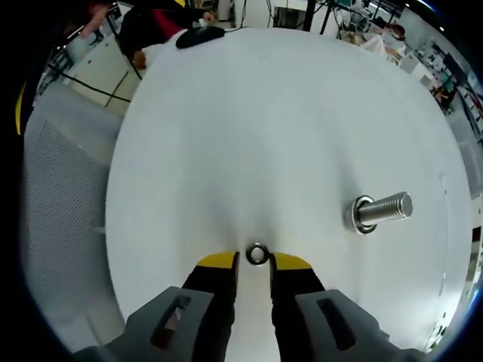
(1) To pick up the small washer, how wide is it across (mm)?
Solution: 17 mm
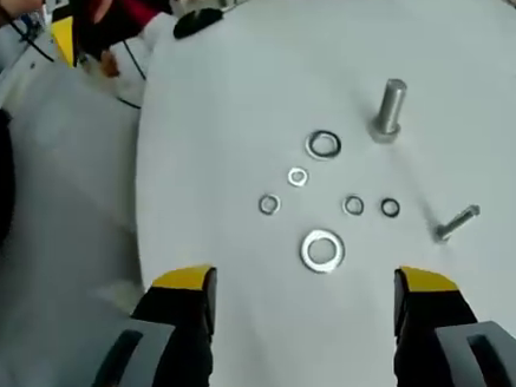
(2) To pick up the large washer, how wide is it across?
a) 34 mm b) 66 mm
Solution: a
